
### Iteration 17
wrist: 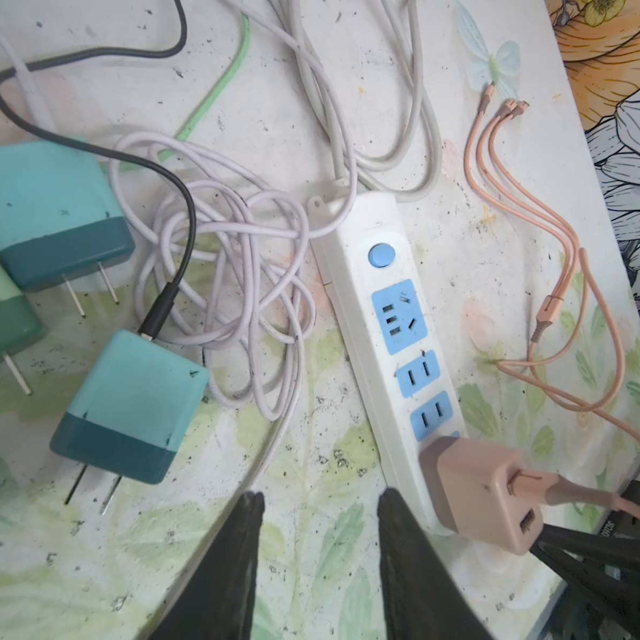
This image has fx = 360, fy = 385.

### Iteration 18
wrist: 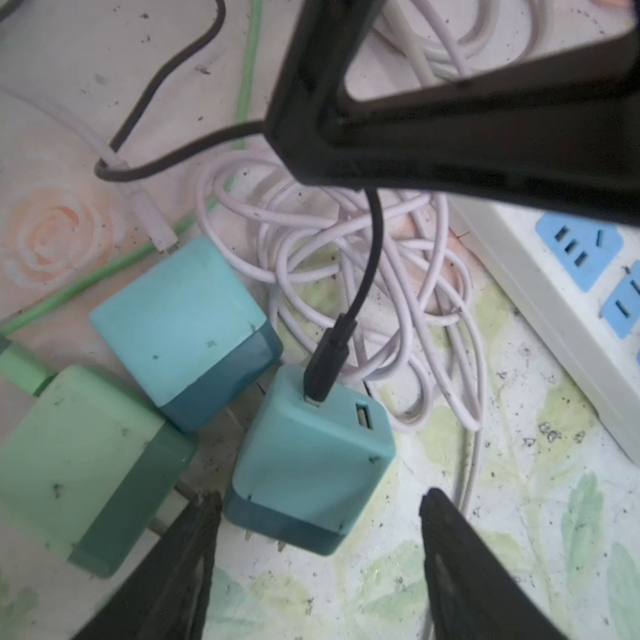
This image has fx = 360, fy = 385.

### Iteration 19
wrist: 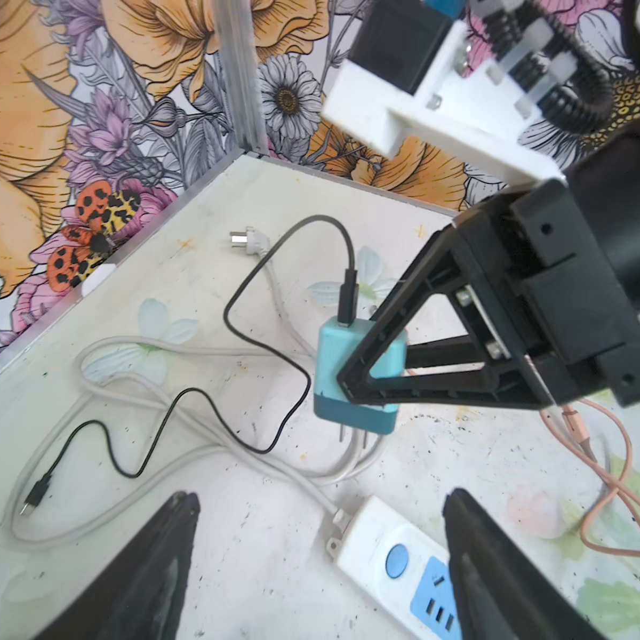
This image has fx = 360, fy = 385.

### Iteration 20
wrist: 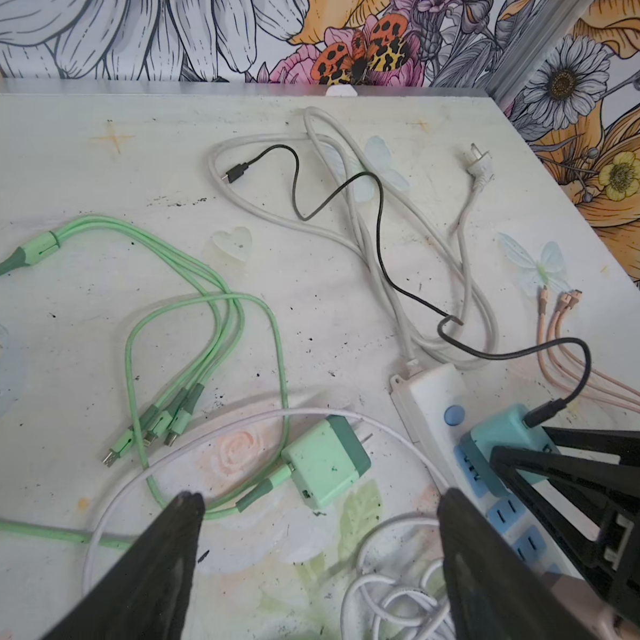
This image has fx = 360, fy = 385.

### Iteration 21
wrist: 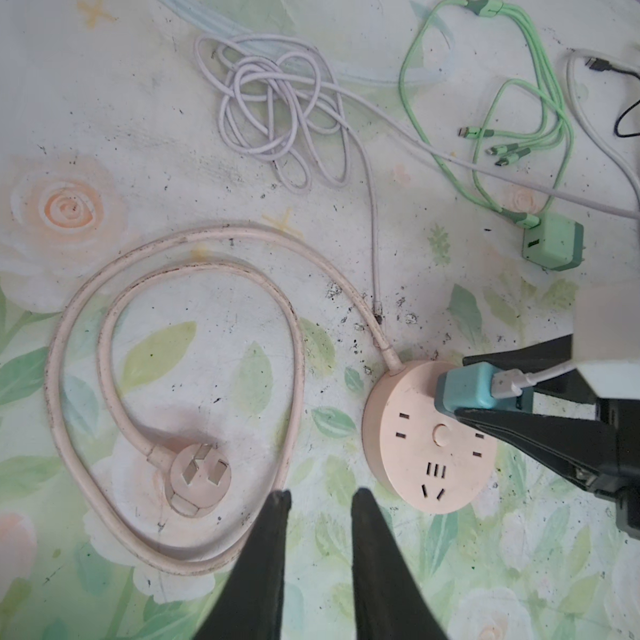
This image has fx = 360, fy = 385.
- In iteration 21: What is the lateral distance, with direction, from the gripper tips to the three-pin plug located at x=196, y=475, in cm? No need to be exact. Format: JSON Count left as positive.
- {"left_cm": 7}
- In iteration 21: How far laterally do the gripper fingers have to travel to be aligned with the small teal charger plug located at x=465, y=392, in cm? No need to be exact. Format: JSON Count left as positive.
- {"left_cm": -9}
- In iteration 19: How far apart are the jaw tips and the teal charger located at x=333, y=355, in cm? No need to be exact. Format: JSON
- {"answer_cm": 8}
